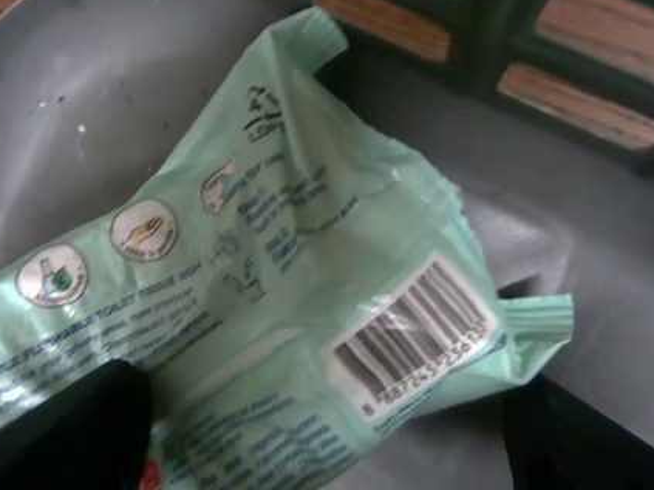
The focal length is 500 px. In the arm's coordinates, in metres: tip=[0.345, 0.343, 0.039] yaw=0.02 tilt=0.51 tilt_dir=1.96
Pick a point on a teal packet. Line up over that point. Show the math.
Teal packet: at (282, 280)
Going straight down, the gripper lands at: (318, 390)
Gap right in the image ≈ -0.004 m
Gap up in the image ≈ 0.023 m
Image right, in the arm's axes = (cos(yaw), sin(yaw)) = (cos(0.02), sin(0.02)) = (1.000, 0.020)
Image up, in the arm's axes = (-sin(yaw), cos(yaw)) = (-0.020, 1.000)
Move = gap right × image right + gap up × image up = -0.004 × (1.000, 0.020) + 0.023 × (-0.020, 1.000) = (-0.004, 0.023) m
Target = tip + move = (0.345, 0.343) + (-0.004, 0.023) = (0.341, 0.366) m
Length of the move = √((-0.004)² + 0.023²) = 0.023 m
Lined up before the move (within 0.02 m)? 0.023 ≥ 0.02, so no
